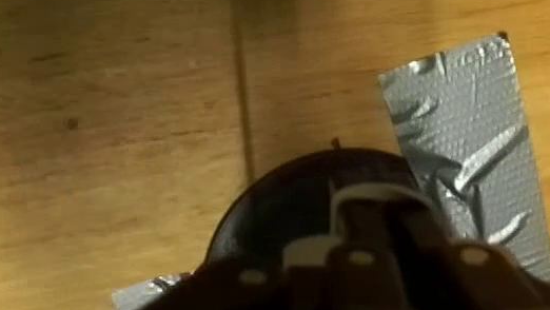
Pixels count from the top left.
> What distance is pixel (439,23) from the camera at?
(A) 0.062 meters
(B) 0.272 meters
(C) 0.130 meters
B
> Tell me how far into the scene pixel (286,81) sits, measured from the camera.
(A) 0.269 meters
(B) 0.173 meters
A
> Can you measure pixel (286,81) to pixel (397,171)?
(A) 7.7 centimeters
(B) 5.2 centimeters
B
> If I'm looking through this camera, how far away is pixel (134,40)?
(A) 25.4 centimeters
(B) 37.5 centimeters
A
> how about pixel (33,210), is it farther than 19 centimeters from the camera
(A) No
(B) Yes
B
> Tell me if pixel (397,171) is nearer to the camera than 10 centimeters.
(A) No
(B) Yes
A
